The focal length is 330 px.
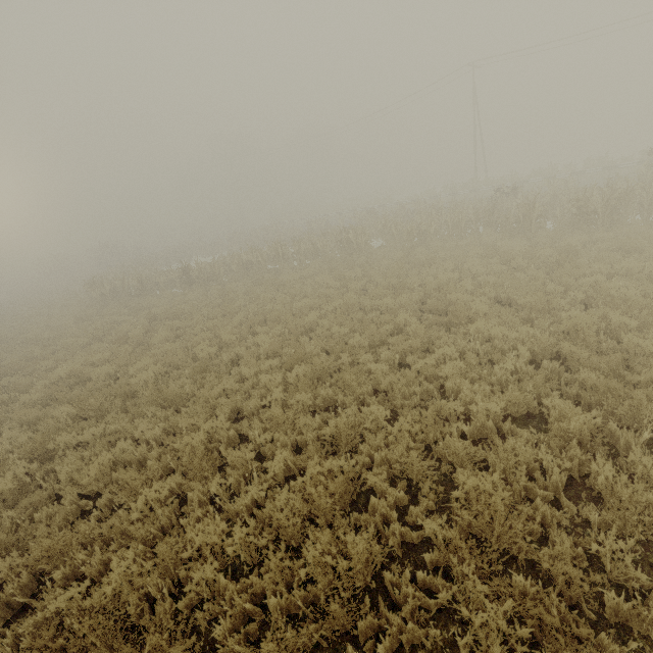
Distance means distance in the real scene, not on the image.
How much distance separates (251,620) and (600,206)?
17.7 metres

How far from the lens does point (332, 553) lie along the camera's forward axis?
12.8 feet

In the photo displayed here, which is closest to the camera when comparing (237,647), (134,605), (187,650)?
(237,647)

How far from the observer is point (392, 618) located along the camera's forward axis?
3.22 m

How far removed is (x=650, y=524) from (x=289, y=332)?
9.14 m

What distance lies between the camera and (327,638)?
3.51 metres

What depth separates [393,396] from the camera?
6.64 metres

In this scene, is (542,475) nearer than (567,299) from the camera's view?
Yes

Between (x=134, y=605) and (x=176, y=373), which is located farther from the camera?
(x=176, y=373)

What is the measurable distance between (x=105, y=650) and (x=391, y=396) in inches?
209

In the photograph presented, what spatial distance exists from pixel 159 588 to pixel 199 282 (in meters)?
18.9

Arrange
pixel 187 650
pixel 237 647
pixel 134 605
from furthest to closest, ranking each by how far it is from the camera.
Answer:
pixel 134 605, pixel 187 650, pixel 237 647

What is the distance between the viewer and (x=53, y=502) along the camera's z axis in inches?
245

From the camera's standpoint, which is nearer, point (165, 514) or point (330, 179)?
point (165, 514)

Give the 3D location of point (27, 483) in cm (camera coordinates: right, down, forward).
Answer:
(-592, 309, 645)

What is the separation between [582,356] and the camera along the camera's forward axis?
621cm

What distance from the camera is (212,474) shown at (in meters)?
5.77
